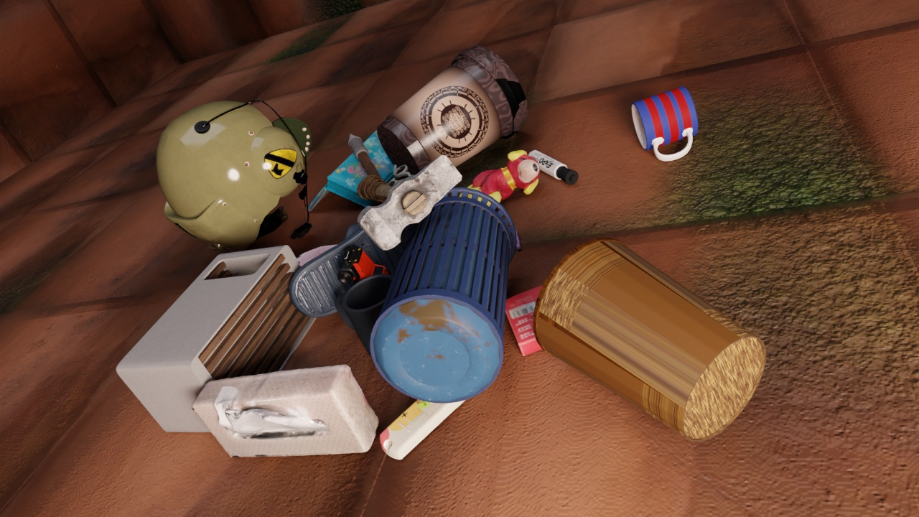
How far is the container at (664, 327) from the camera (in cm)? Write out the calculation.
Edges: (550, 274), (746, 405)
Actual size ≈ 21.3 cm
Size in the image = √((746 - 550)² + (405 - 274)²) = 236 px
Focal length ≈ 660 px
Depth = focal length · actual size / size in the image = 660 · 21.3 / 236 = 59.6 cm
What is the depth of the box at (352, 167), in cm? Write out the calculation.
Edges: (310, 210), (380, 141)
Actual size ≈ 18.4 cm
Size in the image = √((380 - 310)² + (210 - 141)²) = 98 px
Depth = focal length · actual size / size in the image = 660 · 18.4 / 98 = 123.9 cm
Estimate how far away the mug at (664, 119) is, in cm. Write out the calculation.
Edges: (657, 94), (678, 159)
Actual size ≈ 10.1 cm
Size in the image = √((678 - 657)² + (159 - 94)²) = 68 px
Depth = focal length · actual size / size in the image = 660 · 10.1 / 68 = 98.0 cm
